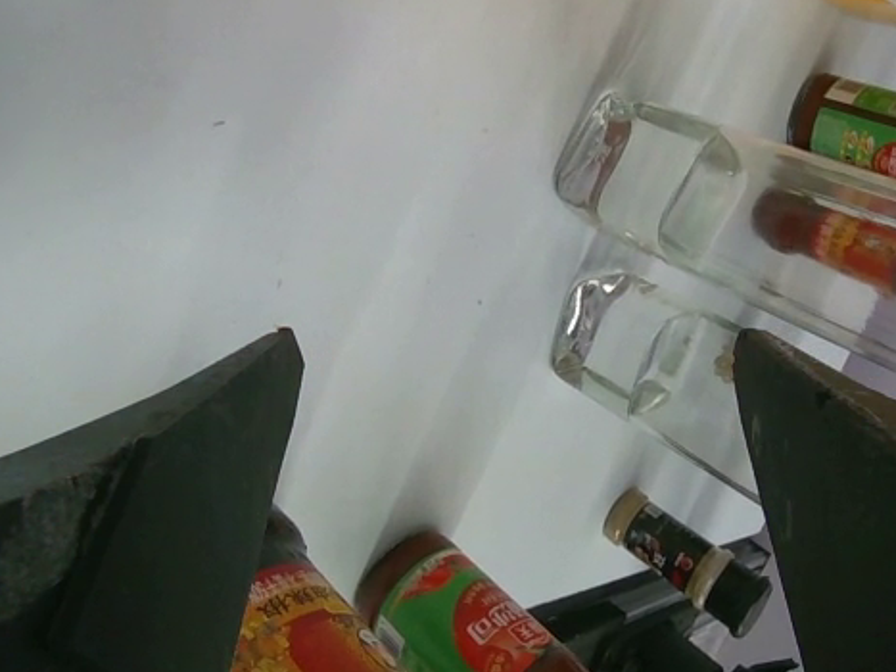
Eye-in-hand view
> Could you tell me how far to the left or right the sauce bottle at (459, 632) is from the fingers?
0.024 meters left.
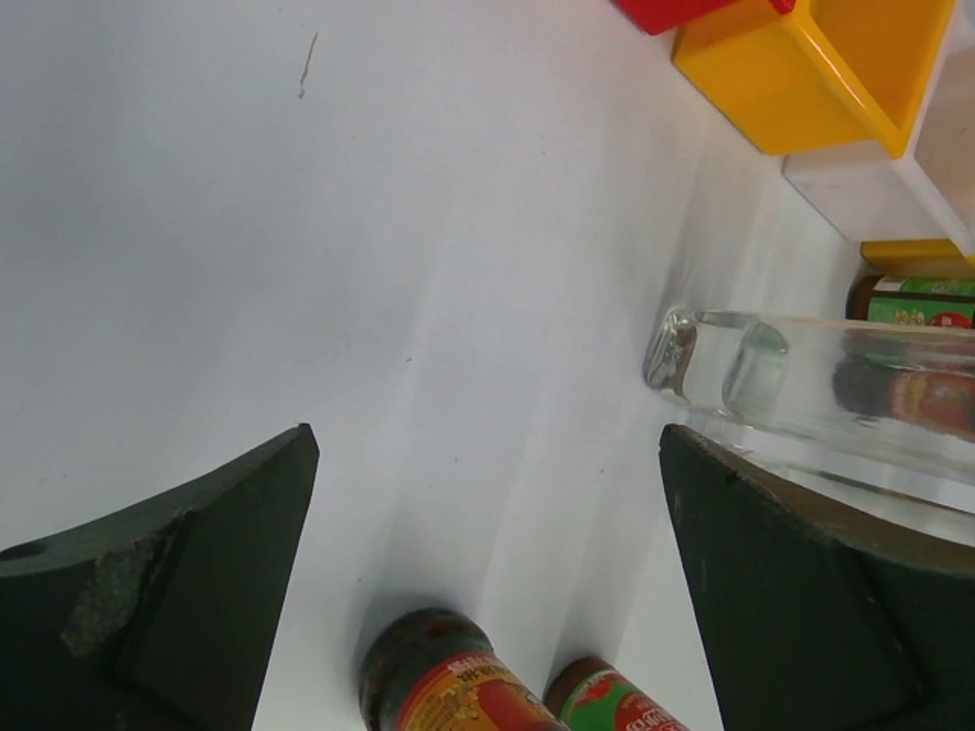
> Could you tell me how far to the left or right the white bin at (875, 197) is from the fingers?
0.253 meters right.
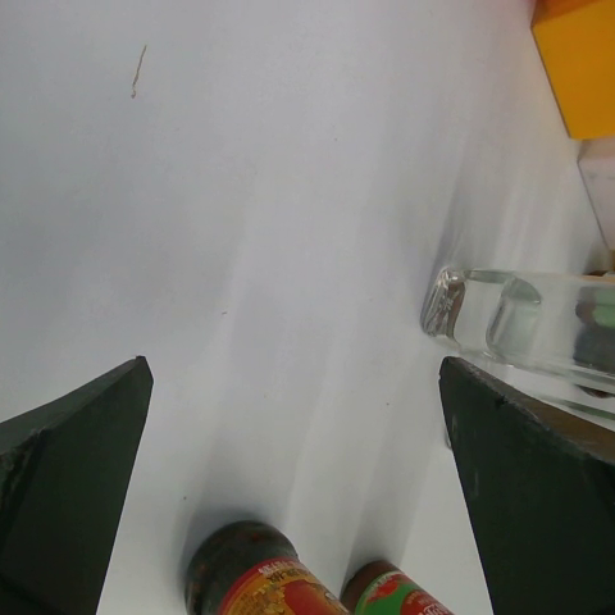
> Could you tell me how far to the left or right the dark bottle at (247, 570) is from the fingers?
0.024 meters left.
